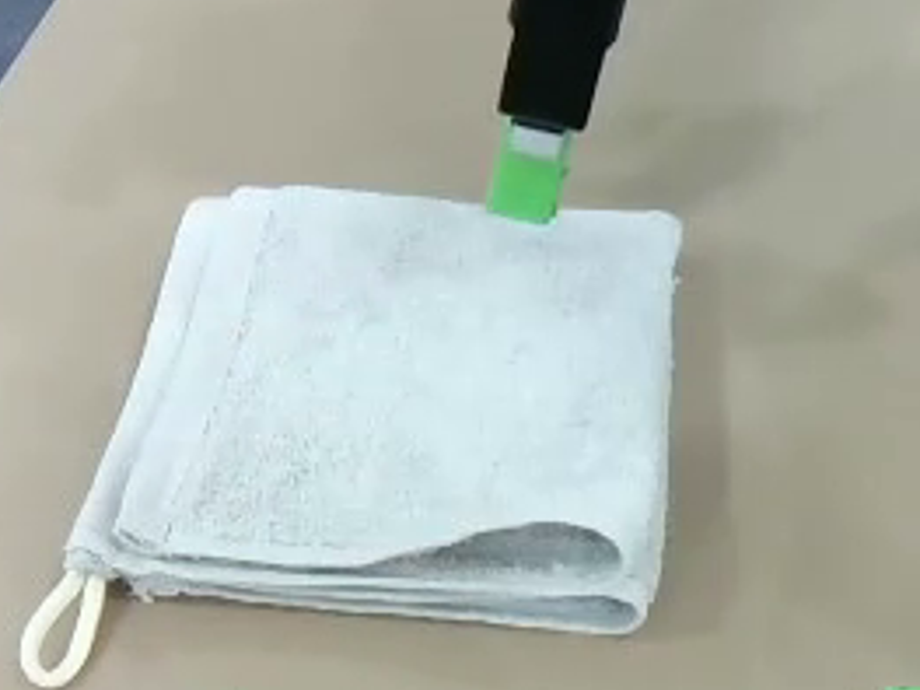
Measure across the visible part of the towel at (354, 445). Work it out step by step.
Real size ≈ 18.1 cm
Opposite edges: (117, 433), (666, 463)
Size in pixels = √((666 − 117)² + (463 − 433)²) = 550 px
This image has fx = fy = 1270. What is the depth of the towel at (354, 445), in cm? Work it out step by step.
Distance from the camera = focal length × real size ÷ size in pixels = 1270 × 18.1 ÷ 550 = 41.8 cm
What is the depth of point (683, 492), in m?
0.404
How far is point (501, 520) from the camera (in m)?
0.376
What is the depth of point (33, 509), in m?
0.386
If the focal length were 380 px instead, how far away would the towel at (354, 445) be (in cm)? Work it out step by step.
Distance from the camera = focal length × real size ÷ size in pixels = 380 × 18.1 ÷ 550 = 12.5 cm
